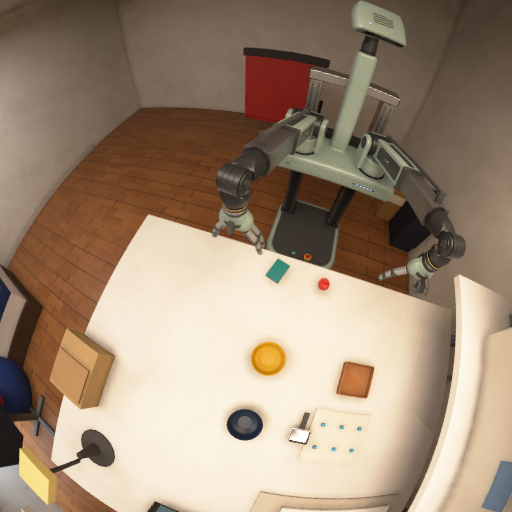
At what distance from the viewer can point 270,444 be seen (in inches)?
22.50

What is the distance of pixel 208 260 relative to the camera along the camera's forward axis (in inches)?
35.14

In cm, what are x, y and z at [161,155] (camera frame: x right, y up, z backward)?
(-114.3, 121.5, -229.9)

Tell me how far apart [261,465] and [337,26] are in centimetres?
348.3

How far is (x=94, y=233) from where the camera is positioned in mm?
1769

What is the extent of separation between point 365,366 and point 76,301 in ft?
6.994

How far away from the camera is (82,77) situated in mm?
1609

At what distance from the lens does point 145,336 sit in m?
0.733

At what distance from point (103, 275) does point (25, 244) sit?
1629 mm

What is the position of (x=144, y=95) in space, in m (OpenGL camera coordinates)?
(-1.969, 2.834, -2.799)

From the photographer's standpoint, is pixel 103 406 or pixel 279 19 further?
pixel 279 19

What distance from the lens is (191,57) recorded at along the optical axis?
82.99 inches

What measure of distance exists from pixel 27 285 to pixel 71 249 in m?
0.772

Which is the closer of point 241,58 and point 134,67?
point 241,58

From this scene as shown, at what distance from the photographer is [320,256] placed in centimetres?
144.5

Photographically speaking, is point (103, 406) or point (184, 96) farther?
point (184, 96)

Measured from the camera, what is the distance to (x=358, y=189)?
2.930 feet

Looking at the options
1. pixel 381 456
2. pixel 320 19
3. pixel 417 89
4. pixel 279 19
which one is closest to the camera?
pixel 381 456

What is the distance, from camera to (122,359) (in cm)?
68.1

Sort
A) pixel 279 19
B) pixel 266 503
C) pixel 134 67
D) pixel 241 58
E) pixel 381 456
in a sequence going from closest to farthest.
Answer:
pixel 266 503 → pixel 381 456 → pixel 279 19 → pixel 241 58 → pixel 134 67

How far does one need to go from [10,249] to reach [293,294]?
3.366 metres

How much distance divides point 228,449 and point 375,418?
1.861 ft

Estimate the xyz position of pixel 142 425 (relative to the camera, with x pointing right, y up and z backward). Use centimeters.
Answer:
(-42.2, -63.0, -56.8)
